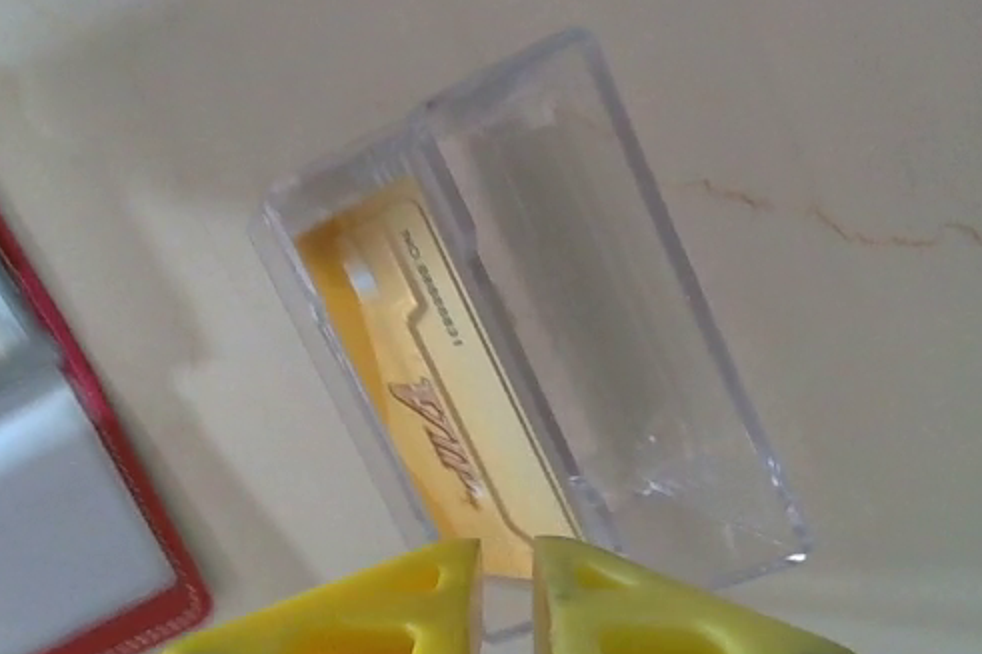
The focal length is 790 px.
gripper tip distance to the yellow credit card at pixel x=433, y=397 ... 7.4 centimeters
